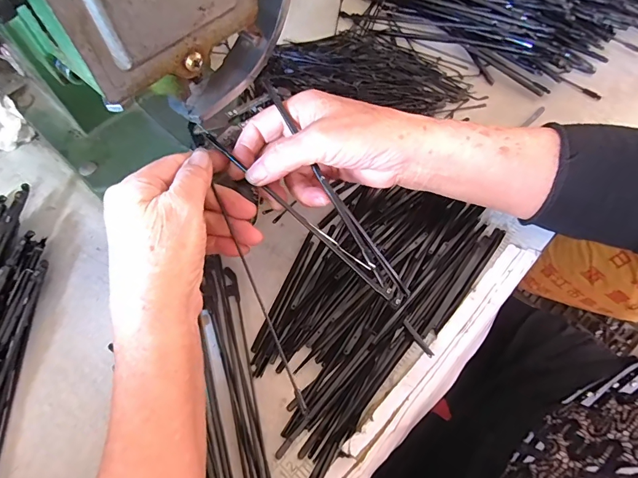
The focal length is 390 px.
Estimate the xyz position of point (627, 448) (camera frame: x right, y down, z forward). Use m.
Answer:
(0.164, 0.111, 0.209)

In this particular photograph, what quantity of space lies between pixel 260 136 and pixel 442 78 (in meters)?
0.213

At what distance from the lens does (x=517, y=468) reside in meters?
0.249

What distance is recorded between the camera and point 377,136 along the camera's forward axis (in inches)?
9.42

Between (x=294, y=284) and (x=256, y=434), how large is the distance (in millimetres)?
102

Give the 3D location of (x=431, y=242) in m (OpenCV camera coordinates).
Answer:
(0.085, 0.003, 0.300)

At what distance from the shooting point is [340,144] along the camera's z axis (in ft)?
0.782

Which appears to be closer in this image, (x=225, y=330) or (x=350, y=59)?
(x=225, y=330)

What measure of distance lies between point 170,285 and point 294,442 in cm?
13.2

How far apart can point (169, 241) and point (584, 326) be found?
85.9 centimetres

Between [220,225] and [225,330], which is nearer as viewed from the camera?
[220,225]

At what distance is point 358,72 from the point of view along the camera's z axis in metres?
0.378

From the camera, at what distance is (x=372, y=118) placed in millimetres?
241

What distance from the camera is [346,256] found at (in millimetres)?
262

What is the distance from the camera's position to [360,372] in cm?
26.2

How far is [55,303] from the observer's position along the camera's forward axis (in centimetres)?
29.2

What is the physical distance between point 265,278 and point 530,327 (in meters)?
0.335

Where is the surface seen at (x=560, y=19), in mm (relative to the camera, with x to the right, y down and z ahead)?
(235, -213, 382)

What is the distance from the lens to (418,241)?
0.297 meters

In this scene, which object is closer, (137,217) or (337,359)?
(137,217)

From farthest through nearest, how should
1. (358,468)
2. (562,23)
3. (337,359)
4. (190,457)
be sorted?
(562,23), (337,359), (358,468), (190,457)

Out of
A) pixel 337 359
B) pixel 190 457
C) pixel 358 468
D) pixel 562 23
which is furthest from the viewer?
pixel 562 23

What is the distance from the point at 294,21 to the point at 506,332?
419 mm
